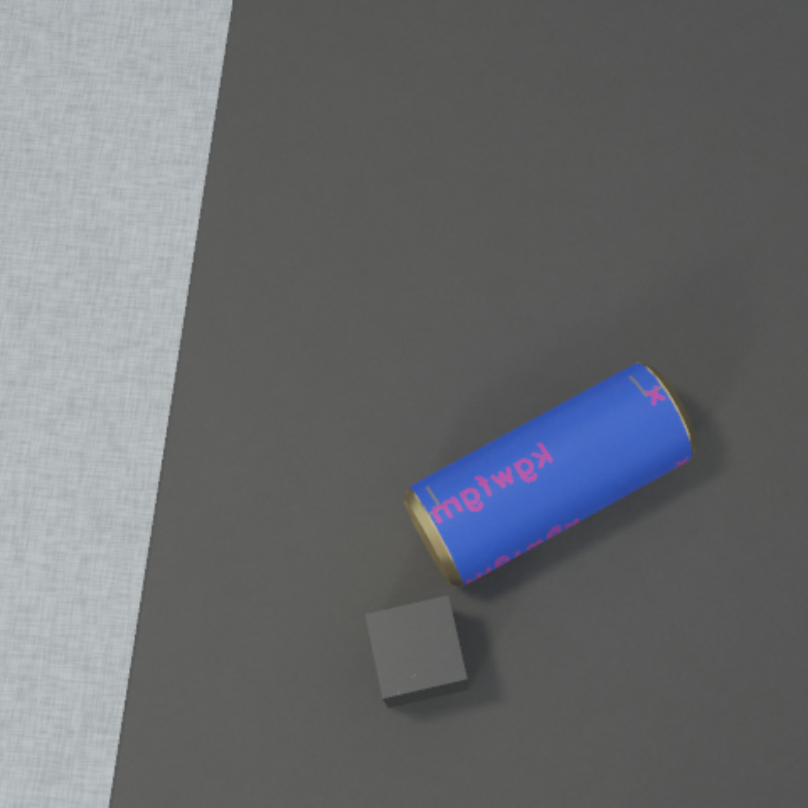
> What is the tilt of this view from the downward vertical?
roughly 18°
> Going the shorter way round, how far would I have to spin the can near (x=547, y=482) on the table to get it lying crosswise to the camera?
roughly 29°
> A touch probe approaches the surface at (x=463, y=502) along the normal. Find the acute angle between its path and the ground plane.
roughly 85°
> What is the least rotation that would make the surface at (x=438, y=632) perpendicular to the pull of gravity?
roughly 0°
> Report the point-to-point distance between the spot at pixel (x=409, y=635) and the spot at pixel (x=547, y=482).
roughly 9 cm
